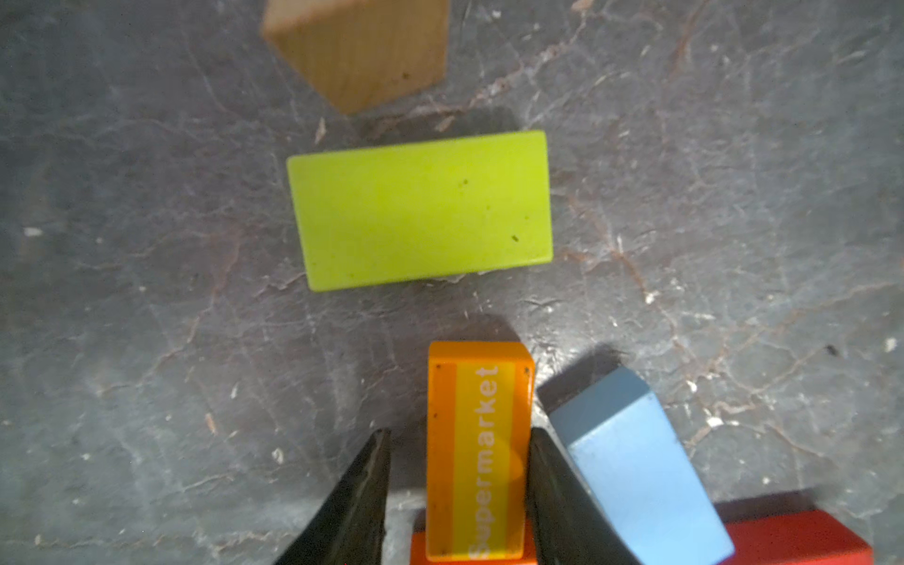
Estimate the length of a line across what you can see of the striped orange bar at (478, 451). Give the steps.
Real span ≈ 2.7 cm
Endpoints: (427, 450), (526, 453)
Span in pixels = √((526 − 427)² + (453 − 450)²) = 99 px
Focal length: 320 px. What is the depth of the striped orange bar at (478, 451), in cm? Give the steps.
Distance from the camera = focal length × real span / span in pixels = 320 × 2.7 / 99 = 8.7 cm
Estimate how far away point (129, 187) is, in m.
0.083
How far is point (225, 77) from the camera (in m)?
0.081
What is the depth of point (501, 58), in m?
0.084
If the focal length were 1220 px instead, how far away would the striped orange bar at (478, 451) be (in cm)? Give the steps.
Distance from the camera = focal length × real span / span in pixels = 1220 × 2.7 / 99 = 33.3 cm
